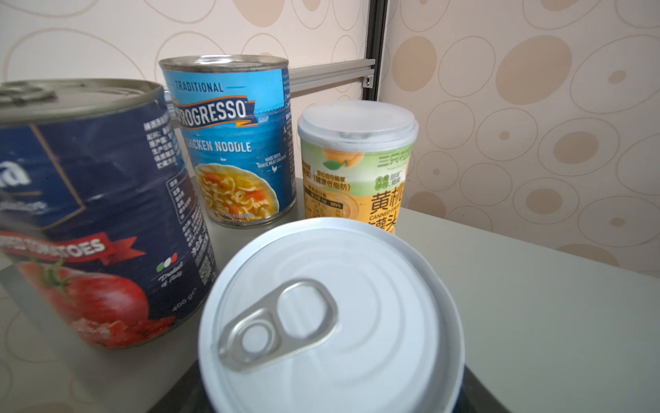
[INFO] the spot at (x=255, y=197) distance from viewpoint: 180 mm
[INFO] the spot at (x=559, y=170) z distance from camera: 461 mm
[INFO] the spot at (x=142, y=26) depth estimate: 242 mm
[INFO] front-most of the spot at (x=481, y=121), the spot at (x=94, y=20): The spot at (x=94, y=20)
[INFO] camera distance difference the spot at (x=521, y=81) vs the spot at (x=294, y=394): 389 mm
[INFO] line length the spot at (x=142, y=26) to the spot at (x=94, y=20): 38 mm
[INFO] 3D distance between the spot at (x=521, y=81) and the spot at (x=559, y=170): 181 mm
